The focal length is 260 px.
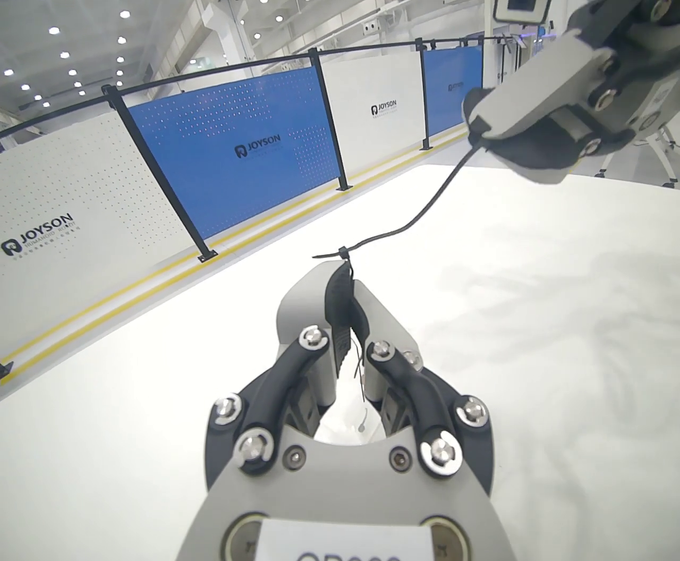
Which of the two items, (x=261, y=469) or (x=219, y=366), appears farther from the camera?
(x=219, y=366)

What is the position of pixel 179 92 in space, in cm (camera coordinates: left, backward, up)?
(109.3, -158.1, 123.7)

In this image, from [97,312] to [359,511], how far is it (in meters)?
2.249

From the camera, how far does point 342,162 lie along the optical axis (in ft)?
8.268

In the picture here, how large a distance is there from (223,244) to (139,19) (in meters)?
3.574

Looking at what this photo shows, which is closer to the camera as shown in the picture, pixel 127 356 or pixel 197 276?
pixel 127 356

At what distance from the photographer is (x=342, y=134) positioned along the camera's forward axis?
2.391m

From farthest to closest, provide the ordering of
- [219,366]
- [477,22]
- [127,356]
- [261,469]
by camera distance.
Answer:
[477,22] → [127,356] → [219,366] → [261,469]

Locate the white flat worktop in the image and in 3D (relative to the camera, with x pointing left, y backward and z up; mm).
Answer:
[531, 346], at (-164, -218, -58)

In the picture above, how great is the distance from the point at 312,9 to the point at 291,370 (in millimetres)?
5610

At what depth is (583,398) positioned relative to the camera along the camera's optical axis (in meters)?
0.175

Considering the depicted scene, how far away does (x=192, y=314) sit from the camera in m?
0.367

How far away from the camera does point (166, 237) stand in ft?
5.705

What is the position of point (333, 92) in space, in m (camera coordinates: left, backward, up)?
(0.106, -2.177, 1.653)

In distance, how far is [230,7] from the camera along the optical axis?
9.821 feet

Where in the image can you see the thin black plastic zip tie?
[424,210]

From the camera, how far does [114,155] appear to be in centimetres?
138.1

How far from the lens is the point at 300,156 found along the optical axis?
7.095 ft

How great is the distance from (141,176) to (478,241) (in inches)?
76.46
